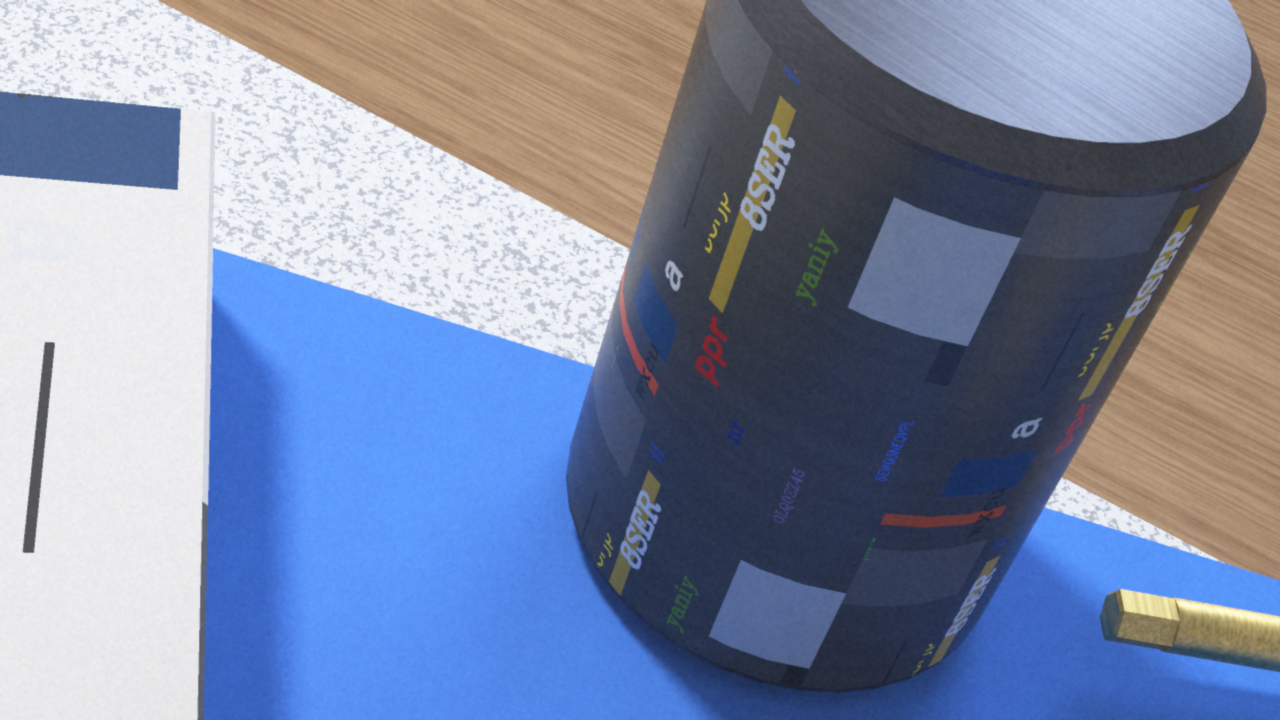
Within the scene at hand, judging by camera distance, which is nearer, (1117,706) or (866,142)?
(866,142)

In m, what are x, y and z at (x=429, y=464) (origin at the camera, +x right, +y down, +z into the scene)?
(-0.035, 0.017, 0.312)

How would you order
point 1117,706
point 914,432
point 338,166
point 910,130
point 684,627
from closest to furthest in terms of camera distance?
point 910,130 < point 914,432 < point 684,627 < point 1117,706 < point 338,166

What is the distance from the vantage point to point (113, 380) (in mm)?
258

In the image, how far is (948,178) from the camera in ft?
0.733

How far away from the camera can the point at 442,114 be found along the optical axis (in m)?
1.550

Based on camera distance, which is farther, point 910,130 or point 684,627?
point 684,627

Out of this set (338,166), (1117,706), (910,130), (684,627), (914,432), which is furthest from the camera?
(338,166)

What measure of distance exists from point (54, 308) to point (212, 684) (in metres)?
0.058

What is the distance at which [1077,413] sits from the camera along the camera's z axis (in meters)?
0.261

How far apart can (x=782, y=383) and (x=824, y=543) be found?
2.8cm

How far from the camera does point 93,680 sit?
0.224 meters

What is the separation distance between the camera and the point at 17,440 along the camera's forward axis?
24.7 centimetres

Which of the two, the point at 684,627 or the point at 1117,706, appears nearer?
the point at 684,627

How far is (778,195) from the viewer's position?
0.238m

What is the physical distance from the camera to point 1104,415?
1475 mm

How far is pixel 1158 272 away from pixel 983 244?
0.095 feet

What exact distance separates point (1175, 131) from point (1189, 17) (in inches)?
1.12

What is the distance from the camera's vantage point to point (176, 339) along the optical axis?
266 millimetres

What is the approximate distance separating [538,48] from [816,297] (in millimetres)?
1435

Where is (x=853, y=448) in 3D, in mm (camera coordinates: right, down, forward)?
(29, 12, 255)

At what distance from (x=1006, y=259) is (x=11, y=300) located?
0.137 m

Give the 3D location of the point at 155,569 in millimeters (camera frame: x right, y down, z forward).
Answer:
(-61, 26, 237)
